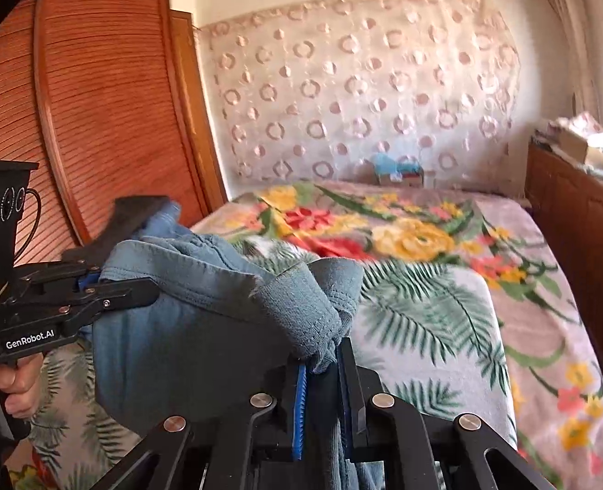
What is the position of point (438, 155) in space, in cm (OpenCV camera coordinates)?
(91.8, -63.7, 173.5)

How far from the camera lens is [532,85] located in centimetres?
124.2

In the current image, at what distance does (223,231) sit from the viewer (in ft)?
3.68

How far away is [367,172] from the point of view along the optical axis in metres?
1.97

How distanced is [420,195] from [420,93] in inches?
33.69

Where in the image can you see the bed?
[437, 310]

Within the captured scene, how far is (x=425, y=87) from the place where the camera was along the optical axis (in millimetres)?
1557

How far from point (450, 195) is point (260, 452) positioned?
55.92 inches

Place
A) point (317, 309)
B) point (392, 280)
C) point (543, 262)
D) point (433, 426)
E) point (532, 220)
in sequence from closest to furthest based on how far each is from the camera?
point (433, 426) → point (317, 309) → point (392, 280) → point (543, 262) → point (532, 220)

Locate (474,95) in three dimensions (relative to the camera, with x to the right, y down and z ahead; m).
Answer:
(1.098, -1.032, 1.447)

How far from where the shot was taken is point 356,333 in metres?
0.31

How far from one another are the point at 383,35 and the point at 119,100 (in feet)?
5.20

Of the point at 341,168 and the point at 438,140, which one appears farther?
the point at 341,168

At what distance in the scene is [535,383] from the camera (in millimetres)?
389

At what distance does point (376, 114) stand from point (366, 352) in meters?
1.84

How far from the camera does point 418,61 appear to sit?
147.4 cm

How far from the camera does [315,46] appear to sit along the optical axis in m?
1.61

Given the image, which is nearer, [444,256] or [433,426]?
[433,426]
